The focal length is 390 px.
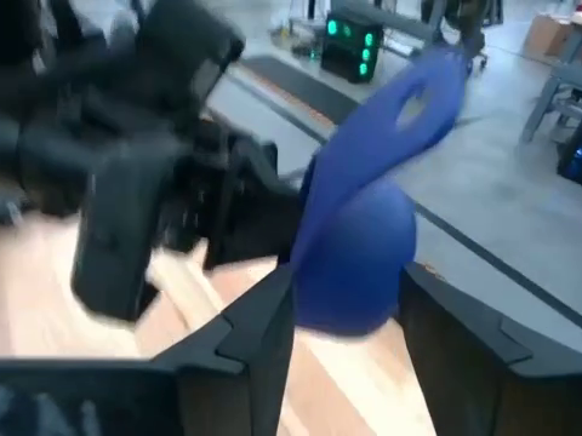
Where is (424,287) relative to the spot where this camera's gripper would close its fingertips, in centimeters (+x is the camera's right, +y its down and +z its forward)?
(1.6, -0.3, -2.0)

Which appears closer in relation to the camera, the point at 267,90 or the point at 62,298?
the point at 62,298

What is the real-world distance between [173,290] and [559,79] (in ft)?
9.496

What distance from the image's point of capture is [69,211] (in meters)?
0.175

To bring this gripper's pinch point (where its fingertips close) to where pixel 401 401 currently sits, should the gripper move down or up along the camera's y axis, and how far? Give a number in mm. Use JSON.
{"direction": "down", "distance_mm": 150}

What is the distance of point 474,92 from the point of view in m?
3.515

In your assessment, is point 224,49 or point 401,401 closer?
point 224,49

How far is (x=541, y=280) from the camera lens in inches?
67.52

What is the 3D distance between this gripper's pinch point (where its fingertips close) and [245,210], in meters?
0.082

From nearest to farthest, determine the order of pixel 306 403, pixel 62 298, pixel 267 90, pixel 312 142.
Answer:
pixel 306 403, pixel 62 298, pixel 312 142, pixel 267 90

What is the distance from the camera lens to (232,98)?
117.67 inches

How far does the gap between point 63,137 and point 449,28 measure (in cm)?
391.1

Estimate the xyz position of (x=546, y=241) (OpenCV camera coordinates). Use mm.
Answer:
(1296, 120, 1935)

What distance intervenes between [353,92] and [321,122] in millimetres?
715

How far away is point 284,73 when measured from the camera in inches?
139.13

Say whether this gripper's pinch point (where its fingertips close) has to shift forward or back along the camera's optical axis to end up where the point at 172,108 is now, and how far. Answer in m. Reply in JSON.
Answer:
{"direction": "forward", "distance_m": 0.073}

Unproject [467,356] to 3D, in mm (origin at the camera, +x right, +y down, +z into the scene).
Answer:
(31, 25, 69)

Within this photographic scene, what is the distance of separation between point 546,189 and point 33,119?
2.733 m

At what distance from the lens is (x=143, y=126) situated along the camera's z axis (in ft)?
0.571

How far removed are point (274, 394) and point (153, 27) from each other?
0.523ft

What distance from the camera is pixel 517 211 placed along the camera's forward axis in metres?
2.125

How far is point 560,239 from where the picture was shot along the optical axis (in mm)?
1961

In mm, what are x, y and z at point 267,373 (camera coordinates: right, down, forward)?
(-5, 31, 78)

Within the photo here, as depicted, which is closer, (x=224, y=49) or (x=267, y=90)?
(x=224, y=49)

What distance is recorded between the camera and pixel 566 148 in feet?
7.925

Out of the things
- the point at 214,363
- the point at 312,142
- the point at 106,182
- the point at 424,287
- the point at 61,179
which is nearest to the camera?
the point at 214,363

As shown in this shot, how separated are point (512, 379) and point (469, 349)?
1.2 cm
